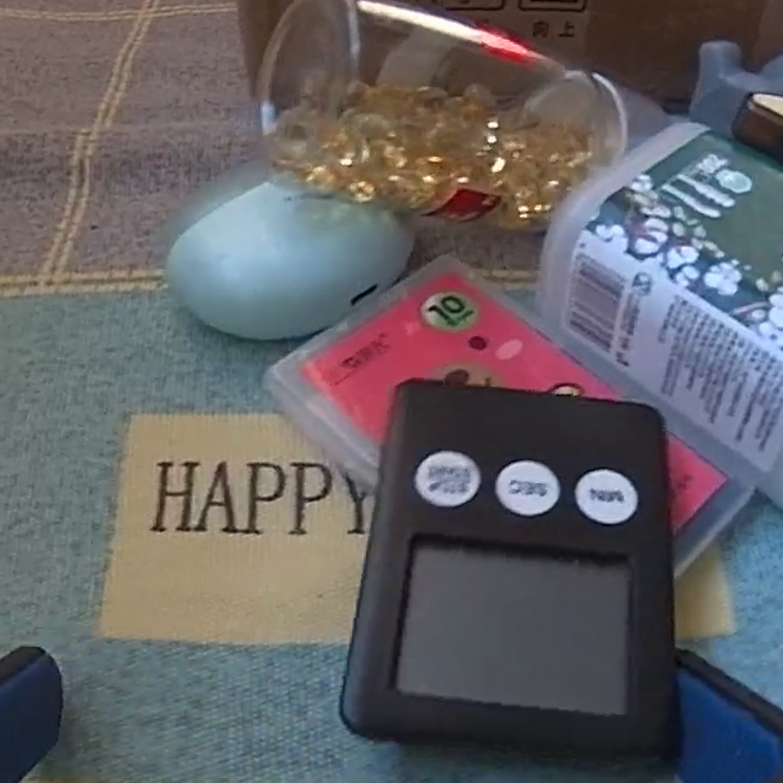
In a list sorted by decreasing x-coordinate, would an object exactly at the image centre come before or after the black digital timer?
after

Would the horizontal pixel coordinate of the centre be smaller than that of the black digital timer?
yes

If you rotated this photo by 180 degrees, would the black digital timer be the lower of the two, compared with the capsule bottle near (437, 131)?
no

